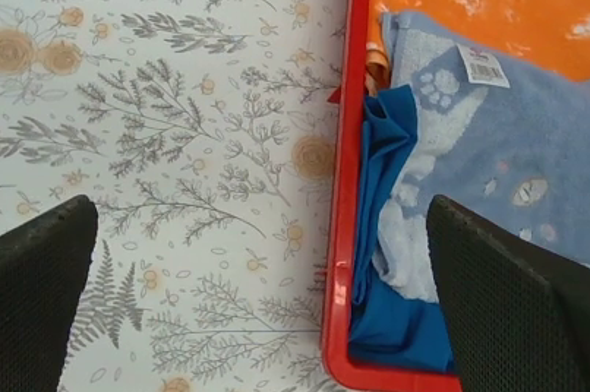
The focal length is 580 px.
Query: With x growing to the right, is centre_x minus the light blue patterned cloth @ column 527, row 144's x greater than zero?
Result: No
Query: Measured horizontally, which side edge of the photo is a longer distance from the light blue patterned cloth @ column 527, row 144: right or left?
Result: Left
